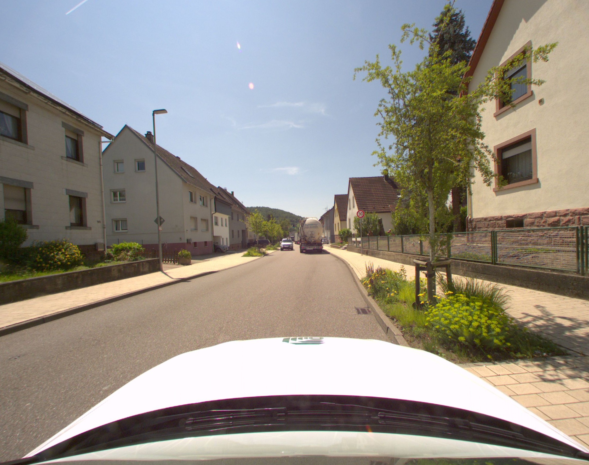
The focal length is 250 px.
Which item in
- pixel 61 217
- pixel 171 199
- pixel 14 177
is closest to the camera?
pixel 14 177

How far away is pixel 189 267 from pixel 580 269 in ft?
49.6

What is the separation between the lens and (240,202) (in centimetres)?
5736

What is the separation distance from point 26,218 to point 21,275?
4.15 metres

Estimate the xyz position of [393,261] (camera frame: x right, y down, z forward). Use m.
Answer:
(5.31, 1.54, 13.49)

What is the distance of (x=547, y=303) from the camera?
14.4 ft

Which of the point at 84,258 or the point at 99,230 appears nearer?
the point at 84,258

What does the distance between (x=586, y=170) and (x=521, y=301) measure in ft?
16.4

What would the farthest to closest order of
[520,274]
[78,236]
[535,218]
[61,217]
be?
1. [78,236]
2. [61,217]
3. [535,218]
4. [520,274]

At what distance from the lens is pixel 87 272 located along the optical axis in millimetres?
8776

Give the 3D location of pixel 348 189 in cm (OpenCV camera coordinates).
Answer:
(764, -596, 3614)

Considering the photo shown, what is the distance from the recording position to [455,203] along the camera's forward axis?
20274 millimetres

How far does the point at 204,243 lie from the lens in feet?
91.9

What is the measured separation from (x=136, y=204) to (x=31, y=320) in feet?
70.7

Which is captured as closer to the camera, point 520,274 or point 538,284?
point 538,284

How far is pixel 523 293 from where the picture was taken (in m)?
5.14

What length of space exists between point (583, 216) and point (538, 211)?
4.24 ft

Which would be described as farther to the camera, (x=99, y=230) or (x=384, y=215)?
(x=384, y=215)

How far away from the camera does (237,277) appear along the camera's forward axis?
1053cm

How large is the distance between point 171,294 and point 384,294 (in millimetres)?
5894

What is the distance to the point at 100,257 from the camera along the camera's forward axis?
11.7 meters

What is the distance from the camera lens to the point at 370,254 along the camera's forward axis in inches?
707

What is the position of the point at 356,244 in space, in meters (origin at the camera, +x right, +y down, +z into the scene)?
(5.62, 1.05, 22.64)
